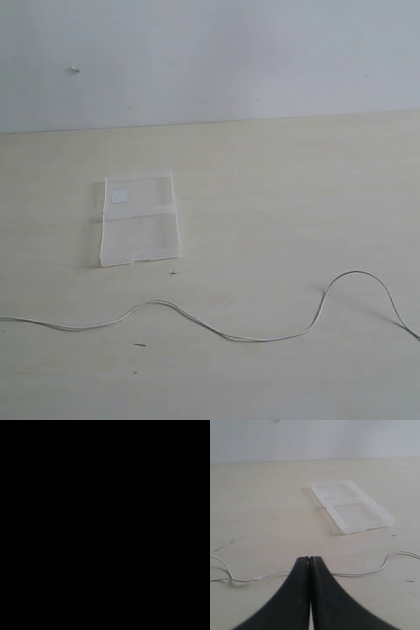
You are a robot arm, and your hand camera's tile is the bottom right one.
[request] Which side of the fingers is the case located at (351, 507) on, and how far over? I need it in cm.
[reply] Right: 9.9 cm.
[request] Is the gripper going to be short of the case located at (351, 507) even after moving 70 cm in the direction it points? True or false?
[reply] False.
